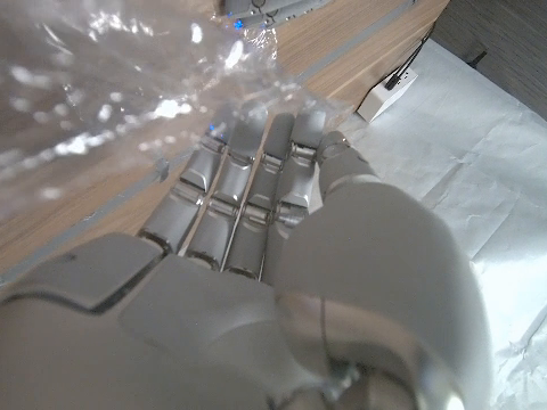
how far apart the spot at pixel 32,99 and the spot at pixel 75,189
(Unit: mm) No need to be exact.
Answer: ~84 millimetres
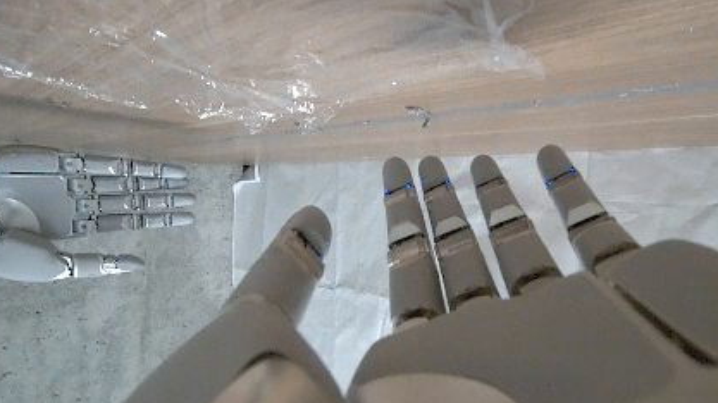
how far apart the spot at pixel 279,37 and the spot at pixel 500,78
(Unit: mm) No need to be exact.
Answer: ~152 millimetres
